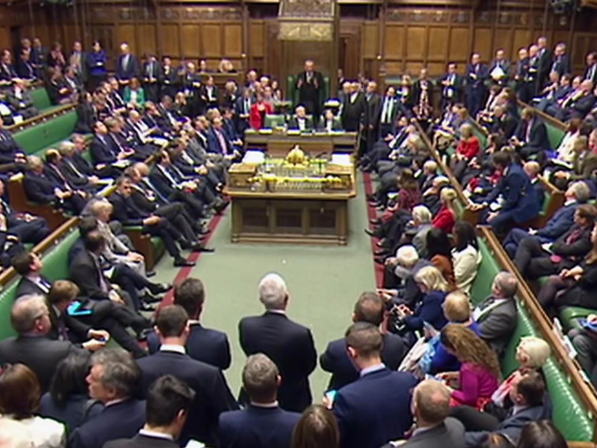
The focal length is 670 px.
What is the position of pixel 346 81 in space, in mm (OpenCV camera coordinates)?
(1079, -3174, 14901)

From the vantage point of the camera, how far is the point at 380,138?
12.1 meters

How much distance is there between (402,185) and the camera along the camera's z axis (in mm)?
7444

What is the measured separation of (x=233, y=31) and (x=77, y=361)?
13.4 meters

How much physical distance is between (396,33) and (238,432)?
1372 centimetres

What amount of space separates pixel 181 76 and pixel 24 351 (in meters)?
10.8

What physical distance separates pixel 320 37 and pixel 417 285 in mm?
9608

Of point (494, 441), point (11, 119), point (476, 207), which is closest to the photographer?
point (494, 441)

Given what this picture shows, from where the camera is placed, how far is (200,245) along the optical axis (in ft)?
25.5

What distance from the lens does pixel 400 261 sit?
5126mm

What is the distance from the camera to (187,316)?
310cm

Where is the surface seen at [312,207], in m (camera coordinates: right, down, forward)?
(0.17, -0.19, 7.89)

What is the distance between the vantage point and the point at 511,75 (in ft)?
42.6

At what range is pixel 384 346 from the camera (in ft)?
11.5

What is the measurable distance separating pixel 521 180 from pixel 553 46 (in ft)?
30.3

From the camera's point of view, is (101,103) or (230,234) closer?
(230,234)

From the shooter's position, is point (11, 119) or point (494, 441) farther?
point (11, 119)

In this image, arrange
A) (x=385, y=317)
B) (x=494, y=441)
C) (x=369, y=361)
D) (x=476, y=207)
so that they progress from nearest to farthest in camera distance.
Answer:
(x=494, y=441) → (x=369, y=361) → (x=385, y=317) → (x=476, y=207)

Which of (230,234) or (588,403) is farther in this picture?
(230,234)

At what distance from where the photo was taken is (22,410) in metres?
2.57

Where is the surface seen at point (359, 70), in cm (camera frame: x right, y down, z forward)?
(141, -356, 1543)

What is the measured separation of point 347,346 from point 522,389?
2.61 ft

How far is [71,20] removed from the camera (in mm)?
15444
